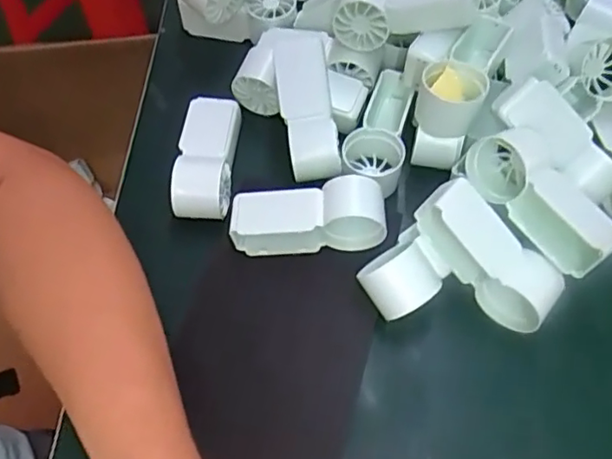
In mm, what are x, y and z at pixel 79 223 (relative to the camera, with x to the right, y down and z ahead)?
(-128, -4, 327)

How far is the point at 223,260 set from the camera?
378 millimetres

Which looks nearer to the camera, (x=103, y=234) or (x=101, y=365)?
(x=101, y=365)

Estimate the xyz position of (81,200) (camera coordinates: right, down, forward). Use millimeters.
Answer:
(-129, -17, 334)

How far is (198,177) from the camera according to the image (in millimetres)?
370

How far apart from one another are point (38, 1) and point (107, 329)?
3.175ft

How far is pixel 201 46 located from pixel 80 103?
55.2 cm

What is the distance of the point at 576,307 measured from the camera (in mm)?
342

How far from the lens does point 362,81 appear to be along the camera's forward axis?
41.7cm

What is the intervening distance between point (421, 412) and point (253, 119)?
24.3 cm

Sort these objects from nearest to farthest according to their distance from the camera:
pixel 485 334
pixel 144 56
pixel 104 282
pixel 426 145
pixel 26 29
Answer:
pixel 104 282 → pixel 485 334 → pixel 426 145 → pixel 144 56 → pixel 26 29

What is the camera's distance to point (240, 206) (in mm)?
365

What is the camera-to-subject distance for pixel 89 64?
91.7cm

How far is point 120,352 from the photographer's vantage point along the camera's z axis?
0.939 ft

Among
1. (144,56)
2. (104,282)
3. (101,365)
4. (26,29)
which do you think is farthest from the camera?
(26,29)

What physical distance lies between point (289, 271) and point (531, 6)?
0.868ft

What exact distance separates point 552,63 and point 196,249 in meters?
0.263

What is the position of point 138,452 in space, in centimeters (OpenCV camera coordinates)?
(-6.9, 9.2, 24.0)

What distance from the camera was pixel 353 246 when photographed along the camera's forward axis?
14.48 inches

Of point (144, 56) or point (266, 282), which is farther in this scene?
point (144, 56)

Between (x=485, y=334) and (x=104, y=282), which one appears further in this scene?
(x=485, y=334)

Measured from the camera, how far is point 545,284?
1.069ft

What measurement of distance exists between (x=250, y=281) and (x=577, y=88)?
0.837ft
